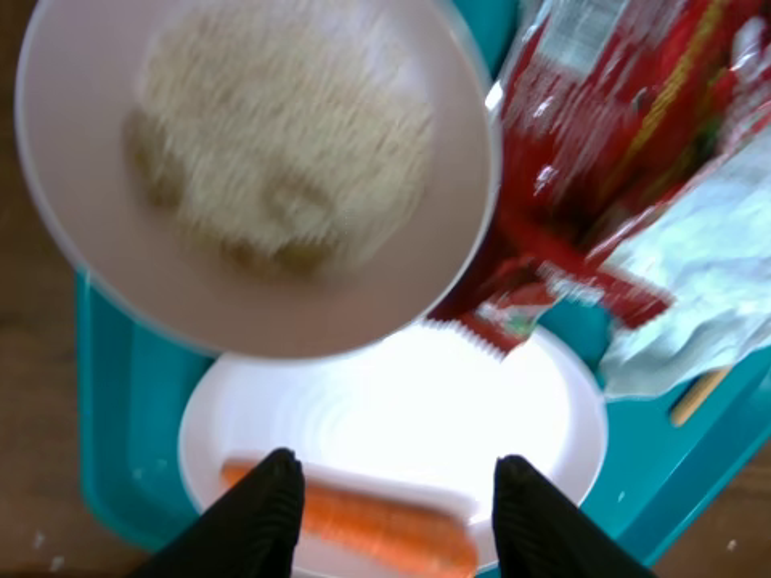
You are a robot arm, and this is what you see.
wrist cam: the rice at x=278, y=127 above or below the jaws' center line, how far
Up: 4.7 centimeters
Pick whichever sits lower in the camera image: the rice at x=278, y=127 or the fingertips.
The fingertips
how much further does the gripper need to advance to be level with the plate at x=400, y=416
12.0 centimeters
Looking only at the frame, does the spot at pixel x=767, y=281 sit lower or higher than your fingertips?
Higher
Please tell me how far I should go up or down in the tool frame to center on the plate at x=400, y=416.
Down: 8.6 centimeters
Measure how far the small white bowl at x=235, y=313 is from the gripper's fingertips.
9.5 centimeters
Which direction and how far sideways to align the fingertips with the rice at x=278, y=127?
Left: 3.6 centimeters
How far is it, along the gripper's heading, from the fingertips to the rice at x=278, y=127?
9.3 centimeters
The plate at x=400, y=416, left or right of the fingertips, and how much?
Right: 0.1 centimeters
